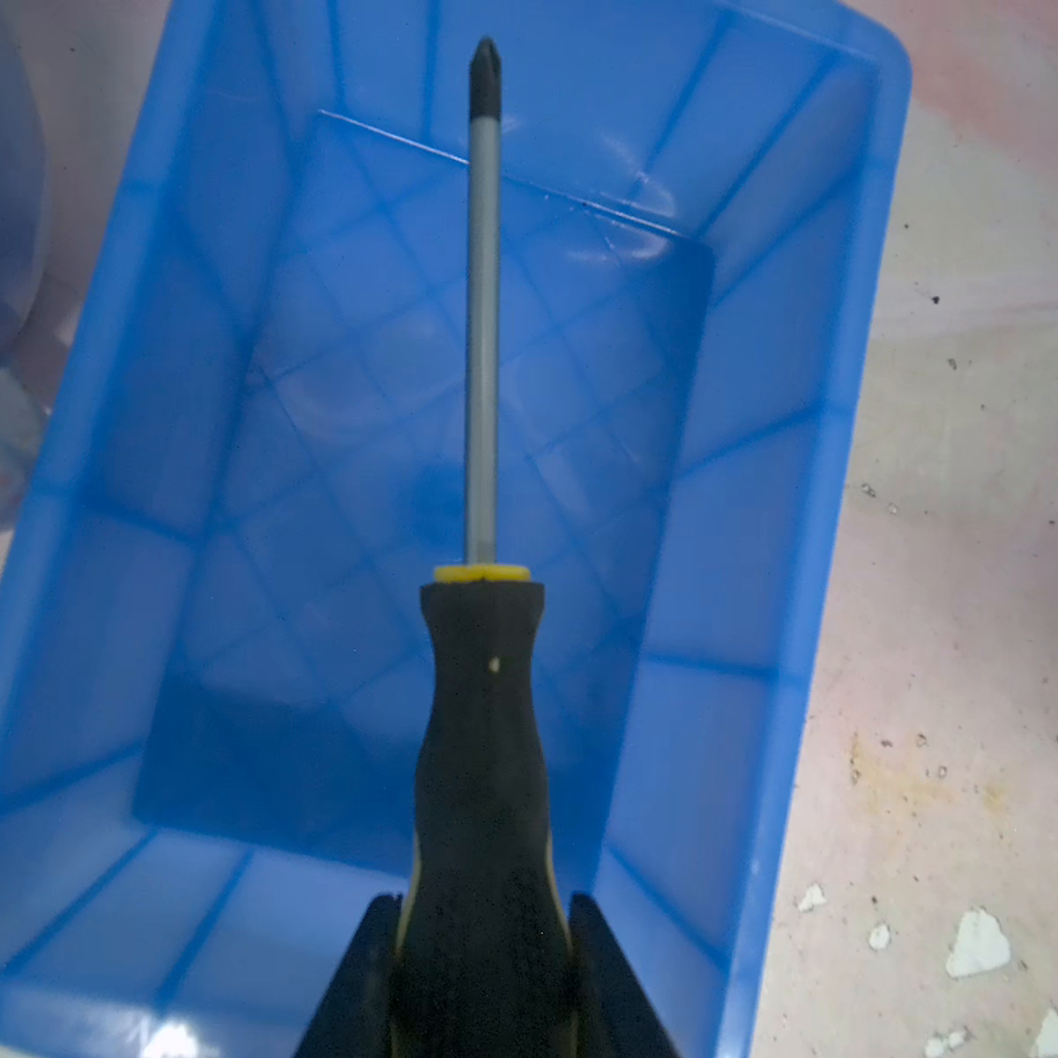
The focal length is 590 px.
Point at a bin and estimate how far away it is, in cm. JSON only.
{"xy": [838, 478], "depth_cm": 10.9}
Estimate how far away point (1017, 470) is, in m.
0.181
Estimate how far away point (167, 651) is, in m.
0.141
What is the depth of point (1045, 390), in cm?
18.5
